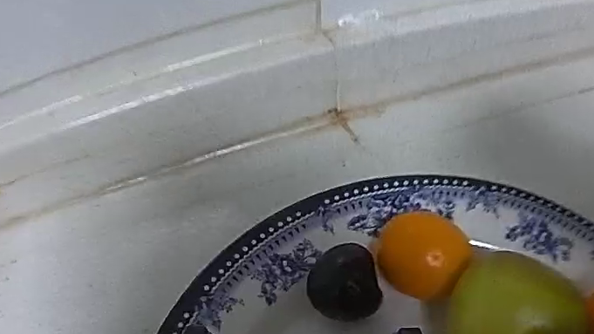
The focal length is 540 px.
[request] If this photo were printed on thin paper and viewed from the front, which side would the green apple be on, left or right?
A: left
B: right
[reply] B
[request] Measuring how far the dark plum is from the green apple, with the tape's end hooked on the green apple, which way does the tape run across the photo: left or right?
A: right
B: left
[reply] B
